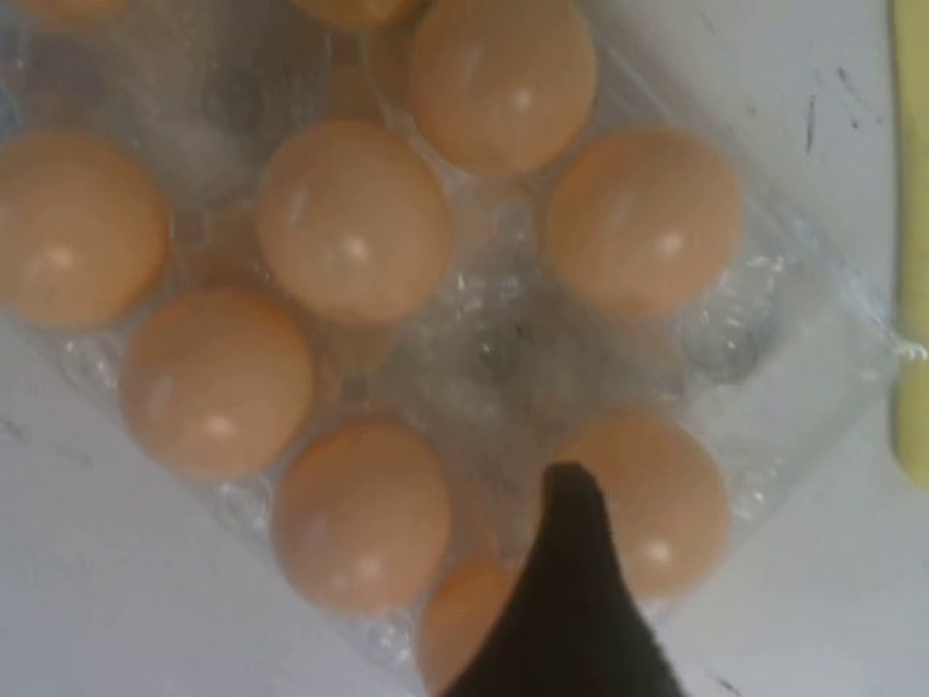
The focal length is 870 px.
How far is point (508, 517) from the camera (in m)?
0.235
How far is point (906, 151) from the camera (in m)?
0.244
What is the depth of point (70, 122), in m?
0.217
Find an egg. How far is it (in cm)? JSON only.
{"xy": [643, 221], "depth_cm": 18.8}
